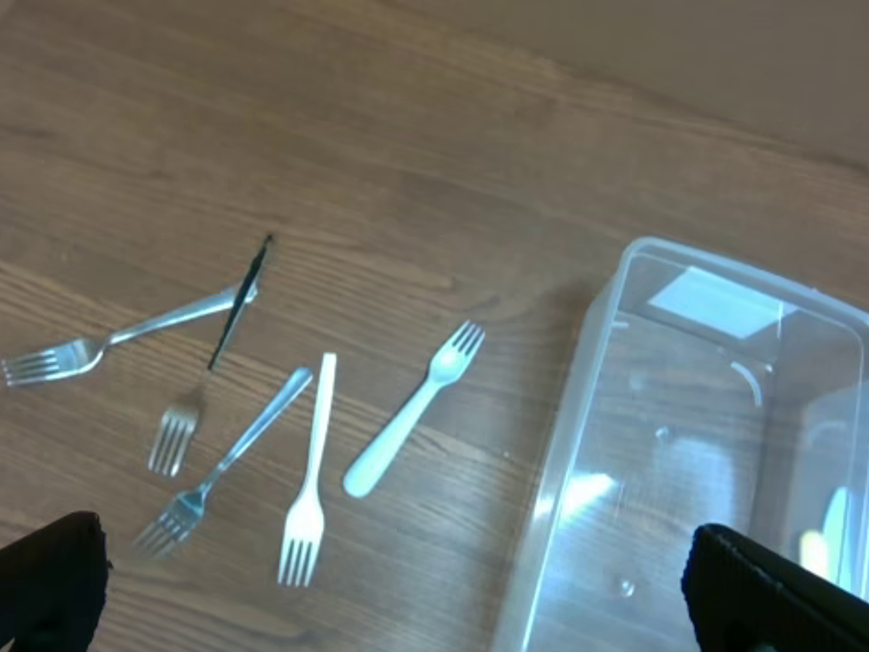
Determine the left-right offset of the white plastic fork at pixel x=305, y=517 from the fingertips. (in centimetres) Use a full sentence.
The sideways correction needed to align the end effector with the white plastic fork at pixel x=305, y=517 is 6.7 centimeters left.

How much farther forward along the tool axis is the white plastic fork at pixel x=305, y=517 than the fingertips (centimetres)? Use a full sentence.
Along the tool axis, the white plastic fork at pixel x=305, y=517 sits beyond the tool tip by 25.5 centimeters.

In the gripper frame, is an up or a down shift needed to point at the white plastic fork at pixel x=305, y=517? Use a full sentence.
For pointing at the white plastic fork at pixel x=305, y=517, the required vertical shift in the gripper frame is down.

